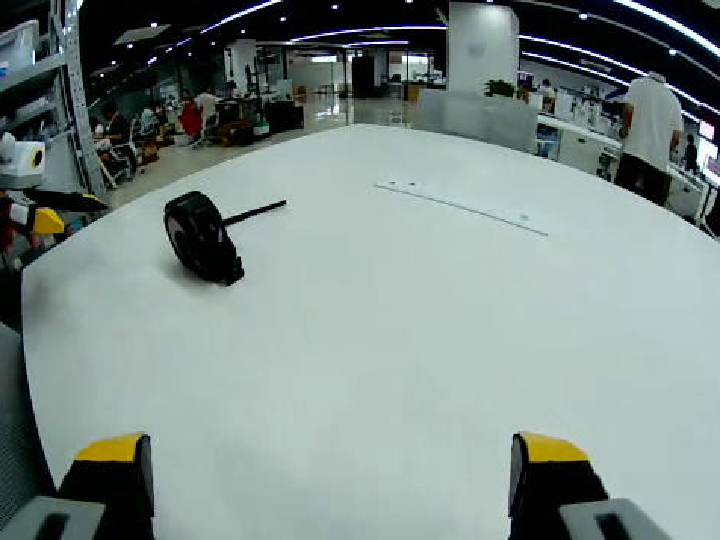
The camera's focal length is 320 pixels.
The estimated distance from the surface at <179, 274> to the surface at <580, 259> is 51.6 cm.
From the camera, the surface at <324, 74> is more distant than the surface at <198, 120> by 147.7 cm.
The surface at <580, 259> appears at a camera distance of 36.4 cm.
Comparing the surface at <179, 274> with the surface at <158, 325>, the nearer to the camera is the surface at <158, 325>.
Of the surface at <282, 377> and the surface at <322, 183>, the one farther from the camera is the surface at <322, 183>.
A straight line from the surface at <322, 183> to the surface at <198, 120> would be 467.8 cm long.
